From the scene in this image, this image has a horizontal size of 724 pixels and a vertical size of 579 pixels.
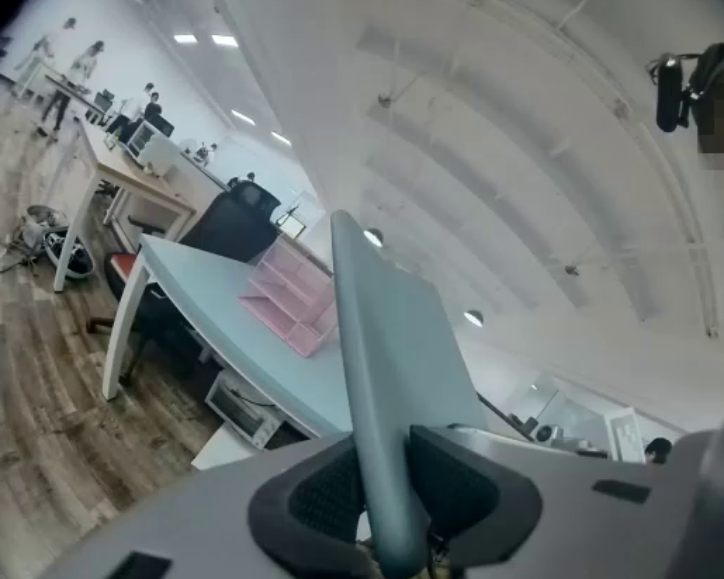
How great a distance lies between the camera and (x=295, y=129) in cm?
308.9

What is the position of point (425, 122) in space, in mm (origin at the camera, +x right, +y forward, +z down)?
(905, 2844, -2632)

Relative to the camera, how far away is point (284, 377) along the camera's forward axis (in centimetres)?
46.7

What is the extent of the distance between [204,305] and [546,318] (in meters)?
5.403

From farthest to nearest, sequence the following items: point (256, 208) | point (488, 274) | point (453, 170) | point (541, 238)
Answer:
point (488, 274) > point (453, 170) > point (541, 238) > point (256, 208)

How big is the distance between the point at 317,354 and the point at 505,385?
4.796 metres

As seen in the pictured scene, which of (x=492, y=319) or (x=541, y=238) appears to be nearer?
(x=541, y=238)

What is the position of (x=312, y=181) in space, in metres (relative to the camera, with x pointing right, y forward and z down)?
(-1.087, 4.460, -2.345)

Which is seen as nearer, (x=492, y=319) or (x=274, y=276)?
(x=274, y=276)

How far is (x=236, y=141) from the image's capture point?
4897 mm

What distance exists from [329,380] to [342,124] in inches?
169.51

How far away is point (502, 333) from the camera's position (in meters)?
4.794

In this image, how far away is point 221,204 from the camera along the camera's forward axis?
1.162 m

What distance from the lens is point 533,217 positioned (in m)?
2.624

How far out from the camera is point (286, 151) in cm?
519.0

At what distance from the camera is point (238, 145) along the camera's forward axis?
16.185 ft

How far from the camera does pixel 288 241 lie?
721 mm

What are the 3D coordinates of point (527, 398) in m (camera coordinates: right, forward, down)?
(3.649, 3.478, 2.345)

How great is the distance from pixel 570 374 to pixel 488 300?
9.216ft

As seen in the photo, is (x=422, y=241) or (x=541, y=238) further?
(x=422, y=241)

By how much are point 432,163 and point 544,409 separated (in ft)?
18.742

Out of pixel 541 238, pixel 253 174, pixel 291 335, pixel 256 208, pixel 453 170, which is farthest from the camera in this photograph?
pixel 253 174

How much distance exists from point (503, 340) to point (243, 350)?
18.876 feet
